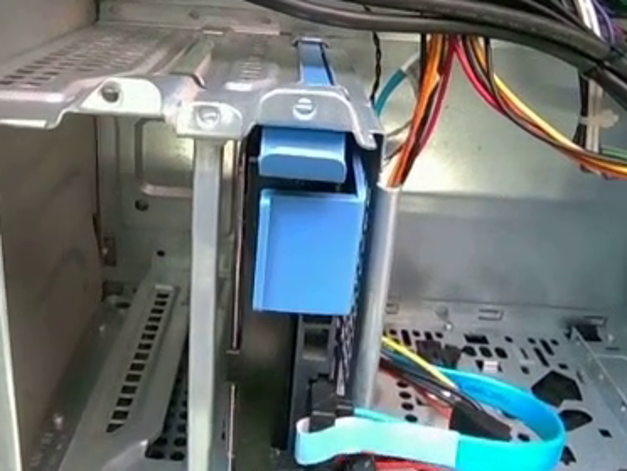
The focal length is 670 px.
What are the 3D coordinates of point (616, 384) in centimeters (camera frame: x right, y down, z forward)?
(12.5, 6.1, 28.7)

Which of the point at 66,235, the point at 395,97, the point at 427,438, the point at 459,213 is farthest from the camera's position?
the point at 459,213

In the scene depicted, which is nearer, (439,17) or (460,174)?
(439,17)

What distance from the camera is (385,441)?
0.147 metres

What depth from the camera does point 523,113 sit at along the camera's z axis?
0.201 m

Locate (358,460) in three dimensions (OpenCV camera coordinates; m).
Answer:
(0.009, 0.048, 0.147)

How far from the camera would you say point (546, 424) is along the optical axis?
178mm

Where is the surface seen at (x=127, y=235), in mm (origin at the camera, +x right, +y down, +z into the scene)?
(-84, 0, 299)

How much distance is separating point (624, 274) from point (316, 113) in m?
0.249

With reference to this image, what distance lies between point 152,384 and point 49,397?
0.034 meters

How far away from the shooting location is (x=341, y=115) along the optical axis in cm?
12.4

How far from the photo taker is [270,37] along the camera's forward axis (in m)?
0.242

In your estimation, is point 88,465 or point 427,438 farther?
point 88,465

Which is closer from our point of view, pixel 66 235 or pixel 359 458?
pixel 359 458

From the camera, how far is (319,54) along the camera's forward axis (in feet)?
0.677

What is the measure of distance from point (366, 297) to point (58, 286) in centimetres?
12.9

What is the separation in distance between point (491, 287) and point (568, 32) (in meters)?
0.153

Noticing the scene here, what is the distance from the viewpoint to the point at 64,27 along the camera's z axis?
219mm

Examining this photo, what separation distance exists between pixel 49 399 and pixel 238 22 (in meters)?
0.155

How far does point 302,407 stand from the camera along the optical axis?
0.514 feet

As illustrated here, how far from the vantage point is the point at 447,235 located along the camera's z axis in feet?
1.020

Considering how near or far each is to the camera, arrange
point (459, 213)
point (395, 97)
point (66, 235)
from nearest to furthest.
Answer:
point (66, 235), point (395, 97), point (459, 213)

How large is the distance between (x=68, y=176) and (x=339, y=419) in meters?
0.148
